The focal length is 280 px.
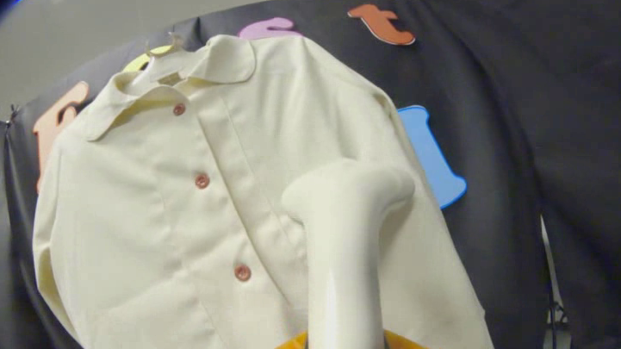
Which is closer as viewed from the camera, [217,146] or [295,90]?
[217,146]

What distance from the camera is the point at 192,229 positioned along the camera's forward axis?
22.5cm

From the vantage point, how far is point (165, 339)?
17.9cm

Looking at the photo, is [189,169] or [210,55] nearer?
[189,169]

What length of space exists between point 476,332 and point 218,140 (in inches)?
12.54

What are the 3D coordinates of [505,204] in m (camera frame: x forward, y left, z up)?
(0.590, -0.490, -0.071)

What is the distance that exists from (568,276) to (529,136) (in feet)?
1.769

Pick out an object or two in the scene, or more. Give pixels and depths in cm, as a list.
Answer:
- dark booth wall [567, 152]: 55.5 cm
- single cream shirt [170, 238]: 22.0 cm

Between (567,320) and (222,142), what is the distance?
121.5cm

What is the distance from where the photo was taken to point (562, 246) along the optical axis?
0.581 metres

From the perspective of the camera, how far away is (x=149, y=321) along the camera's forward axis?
0.184 metres

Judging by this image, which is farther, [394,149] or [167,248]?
[394,149]

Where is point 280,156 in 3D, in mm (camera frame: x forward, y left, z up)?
(262, 28, 20)

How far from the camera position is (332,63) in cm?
32.9

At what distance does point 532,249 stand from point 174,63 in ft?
3.108

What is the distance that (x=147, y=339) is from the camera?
175 millimetres

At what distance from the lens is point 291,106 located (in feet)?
0.950

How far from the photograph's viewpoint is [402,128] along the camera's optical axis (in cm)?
30.3
